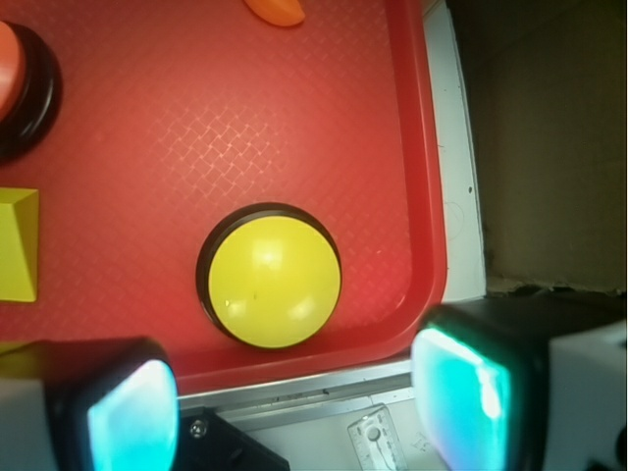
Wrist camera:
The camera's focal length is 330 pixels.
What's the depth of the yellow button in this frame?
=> 6.5 inches
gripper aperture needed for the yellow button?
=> 3.0 inches
